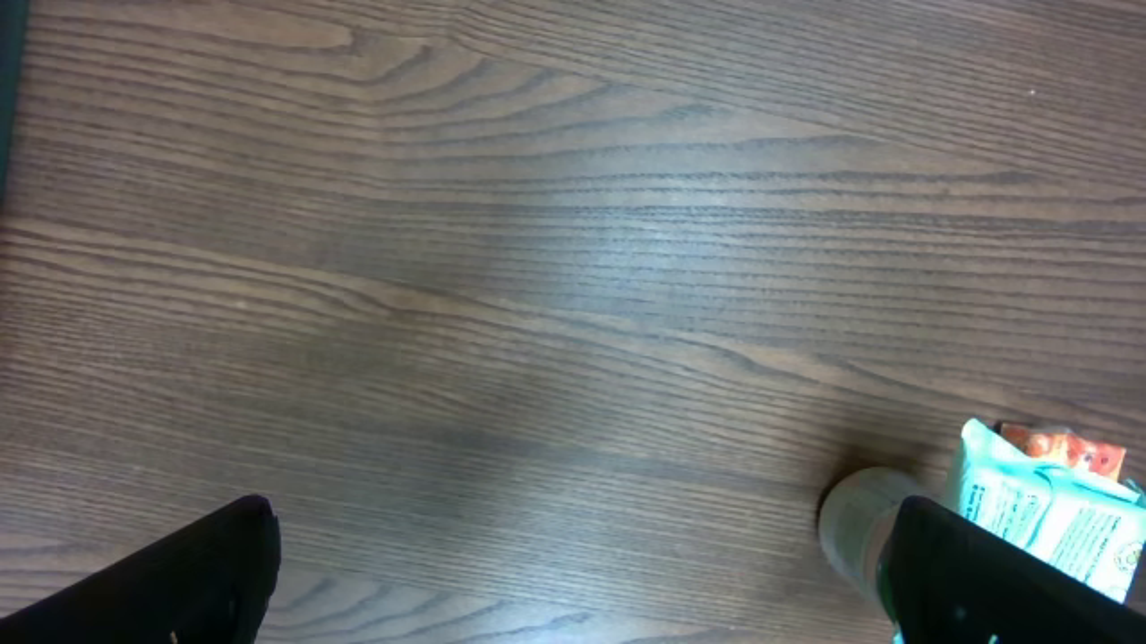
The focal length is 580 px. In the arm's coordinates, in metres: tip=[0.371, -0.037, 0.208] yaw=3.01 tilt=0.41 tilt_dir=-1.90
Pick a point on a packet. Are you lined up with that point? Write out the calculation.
Packet: pixel (1060, 510)
Where the gripper would land: (538, 363)
Offset right in the picture ~ 0.193 m
Offset up in the picture ~ -0.043 m
Picture right, in the arm's axes = (cos(yaw), sin(yaw)) = (cos(3.01), sin(3.01)) = (-0.991, 0.131)
Picture up, in the arm's axes = (-sin(yaw), cos(yaw)) = (-0.131, -0.991)
Move = offset right * picture right + offset up * picture up = 0.193 * (-0.991, 0.131) + (-0.043) * (-0.131, -0.991) = (-0.186, 0.068) m
Target = tip + move = (0.371, -0.037) + (-0.186, 0.068) = (0.185, 0.031) m
Distance to move = sqrt((-0.186)**2 + 0.068**2) = 0.198 m
Lined up (within 0.02 m)? 0.198 >= 0.02, so no
